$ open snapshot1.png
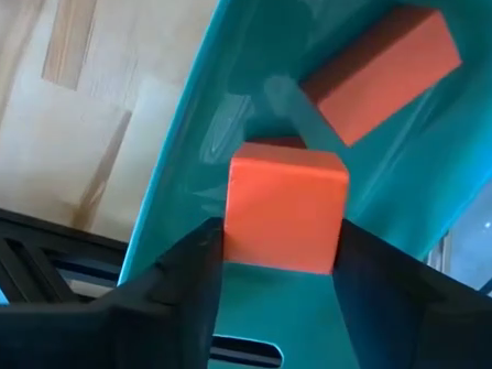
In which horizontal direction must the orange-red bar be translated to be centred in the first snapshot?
left
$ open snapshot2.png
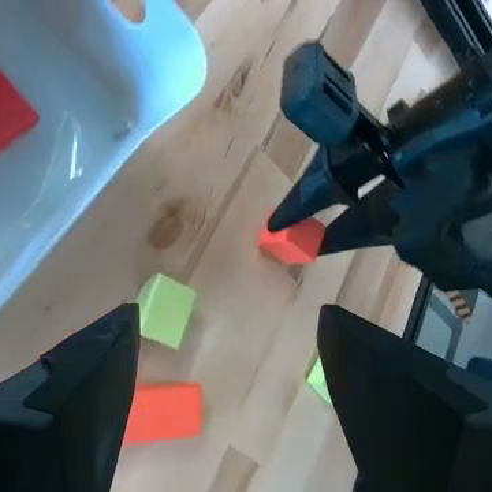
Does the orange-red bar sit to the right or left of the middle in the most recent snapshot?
left
